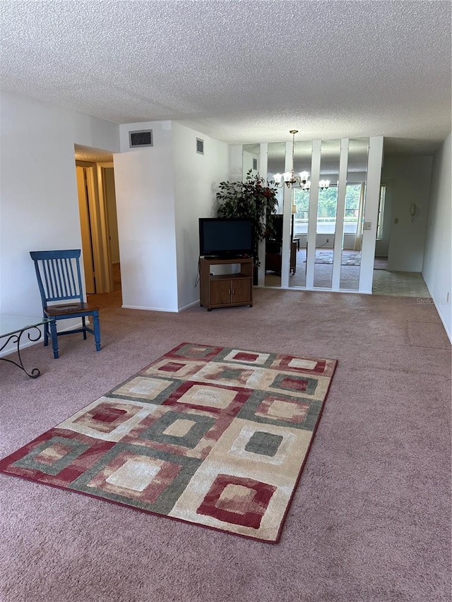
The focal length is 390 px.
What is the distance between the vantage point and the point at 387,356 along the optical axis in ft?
12.3

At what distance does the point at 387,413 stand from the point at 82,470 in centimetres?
197

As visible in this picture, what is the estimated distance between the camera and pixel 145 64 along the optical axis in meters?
3.06

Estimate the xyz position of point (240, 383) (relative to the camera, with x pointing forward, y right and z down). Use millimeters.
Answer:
(3174, 117, 667)

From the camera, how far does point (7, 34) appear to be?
8.29 ft

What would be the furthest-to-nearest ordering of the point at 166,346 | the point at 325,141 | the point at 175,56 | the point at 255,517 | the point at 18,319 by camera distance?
the point at 325,141 → the point at 166,346 → the point at 18,319 → the point at 175,56 → the point at 255,517

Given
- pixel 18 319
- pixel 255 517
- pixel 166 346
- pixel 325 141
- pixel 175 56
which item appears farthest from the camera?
pixel 325 141

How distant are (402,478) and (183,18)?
9.41ft

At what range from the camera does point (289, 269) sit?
7133mm

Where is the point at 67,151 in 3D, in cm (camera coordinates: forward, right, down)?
(446, -180, -170)

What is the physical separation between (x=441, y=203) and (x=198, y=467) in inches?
226

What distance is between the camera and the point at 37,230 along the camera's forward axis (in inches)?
164

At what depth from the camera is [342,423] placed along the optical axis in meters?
2.58

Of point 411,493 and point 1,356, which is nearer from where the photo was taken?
point 411,493

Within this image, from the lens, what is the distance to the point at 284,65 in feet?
10.1

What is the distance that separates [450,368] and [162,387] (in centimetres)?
249

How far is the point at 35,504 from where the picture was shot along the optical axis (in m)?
1.88

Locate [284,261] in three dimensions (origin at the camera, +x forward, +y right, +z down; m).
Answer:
(7.08, 1.06, -0.71)

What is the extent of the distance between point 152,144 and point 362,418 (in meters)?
4.22

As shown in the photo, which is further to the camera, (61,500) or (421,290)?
(421,290)

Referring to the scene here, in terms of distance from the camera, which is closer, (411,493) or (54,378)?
(411,493)

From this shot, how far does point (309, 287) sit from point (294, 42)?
15.5ft

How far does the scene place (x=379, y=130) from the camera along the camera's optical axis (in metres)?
5.61
